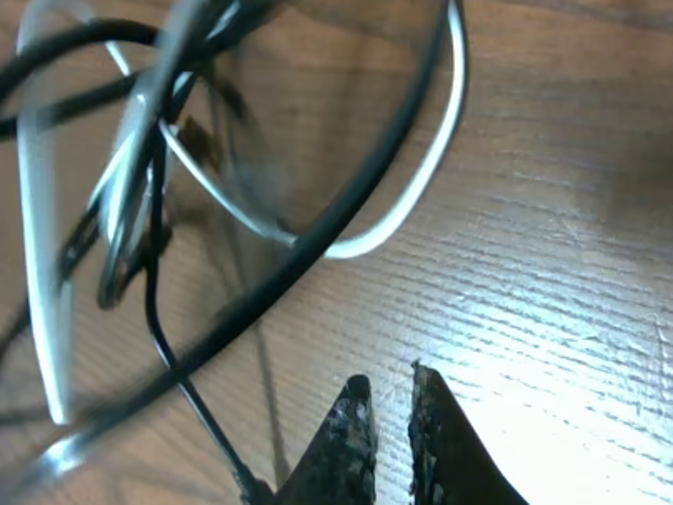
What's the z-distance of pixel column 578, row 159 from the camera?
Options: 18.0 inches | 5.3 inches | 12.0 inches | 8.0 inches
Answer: 5.3 inches
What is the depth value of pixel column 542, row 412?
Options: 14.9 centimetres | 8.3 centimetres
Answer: 14.9 centimetres
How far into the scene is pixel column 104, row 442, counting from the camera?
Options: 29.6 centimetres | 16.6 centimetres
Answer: 29.6 centimetres
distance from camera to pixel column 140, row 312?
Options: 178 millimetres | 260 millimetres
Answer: 260 millimetres
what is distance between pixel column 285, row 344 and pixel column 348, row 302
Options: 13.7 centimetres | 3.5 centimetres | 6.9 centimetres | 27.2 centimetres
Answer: 3.5 centimetres
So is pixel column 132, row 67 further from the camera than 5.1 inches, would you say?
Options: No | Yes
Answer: Yes
